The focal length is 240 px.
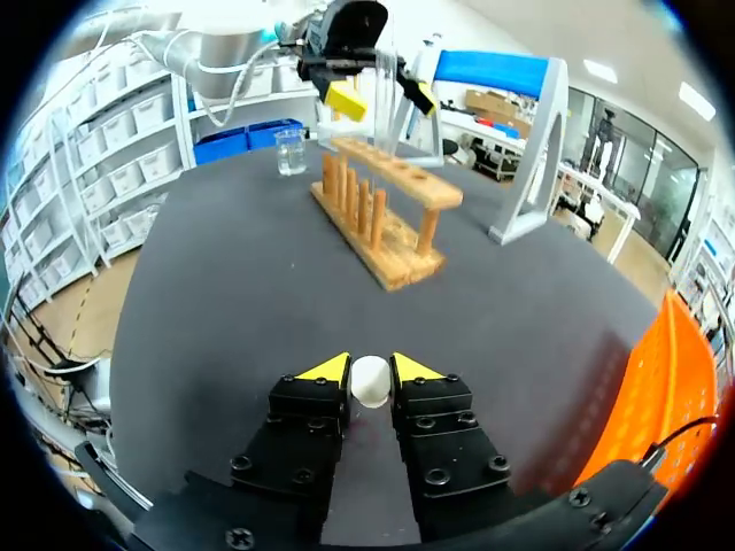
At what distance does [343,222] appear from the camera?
28.0 centimetres

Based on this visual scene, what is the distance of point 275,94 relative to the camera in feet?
4.244

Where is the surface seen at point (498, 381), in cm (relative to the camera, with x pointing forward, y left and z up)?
(15.2, -9.6, -8.7)

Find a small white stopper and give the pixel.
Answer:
[370, 382]

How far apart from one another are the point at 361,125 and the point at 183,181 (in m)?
0.504

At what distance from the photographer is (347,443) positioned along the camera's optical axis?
0.121 meters

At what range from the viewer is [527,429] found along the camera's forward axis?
0.389ft

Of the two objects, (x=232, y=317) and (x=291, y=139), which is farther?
(x=291, y=139)

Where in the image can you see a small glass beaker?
(289, 150)

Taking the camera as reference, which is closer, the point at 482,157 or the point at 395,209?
the point at 395,209

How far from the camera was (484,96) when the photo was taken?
2.363 metres

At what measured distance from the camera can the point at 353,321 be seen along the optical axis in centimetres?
19.2

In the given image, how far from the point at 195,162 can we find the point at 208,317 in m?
1.780

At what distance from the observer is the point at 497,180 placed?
2.877 meters

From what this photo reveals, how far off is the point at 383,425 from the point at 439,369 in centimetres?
5.9

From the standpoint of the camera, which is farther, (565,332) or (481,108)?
(481,108)

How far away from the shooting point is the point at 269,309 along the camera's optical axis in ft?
0.642

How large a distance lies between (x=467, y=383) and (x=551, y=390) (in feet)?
0.264

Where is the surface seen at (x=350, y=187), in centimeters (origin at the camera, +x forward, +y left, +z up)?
(25.4, 2.4, 8.7)
